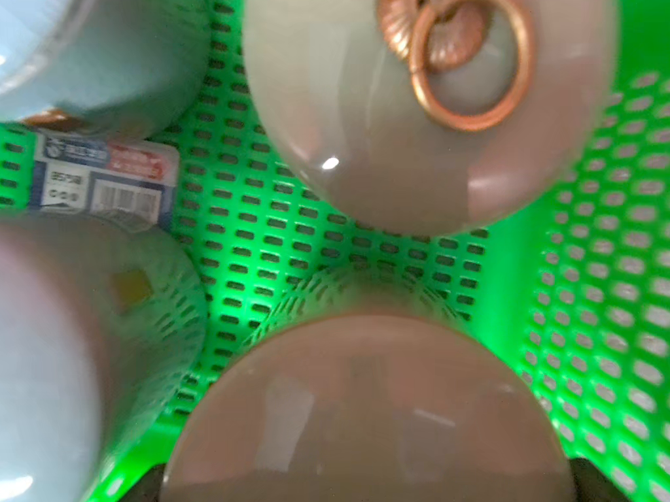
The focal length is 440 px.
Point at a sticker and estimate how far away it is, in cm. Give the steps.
Pixel: (112, 180)
Endpoints: (33, 172), (174, 190)
Size in the image = √((174 - 33)² + (190 - 172)²) = 142 px
Actual size ≈ 5.5 cm
Depth = focal length × actual size / size in the image = 440 × 5.5 / 142 = 17.0 cm
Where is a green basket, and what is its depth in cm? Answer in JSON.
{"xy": [661, 294], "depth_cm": 11.9}
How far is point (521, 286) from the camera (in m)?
0.176
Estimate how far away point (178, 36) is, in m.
0.135
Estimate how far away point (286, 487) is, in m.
0.074
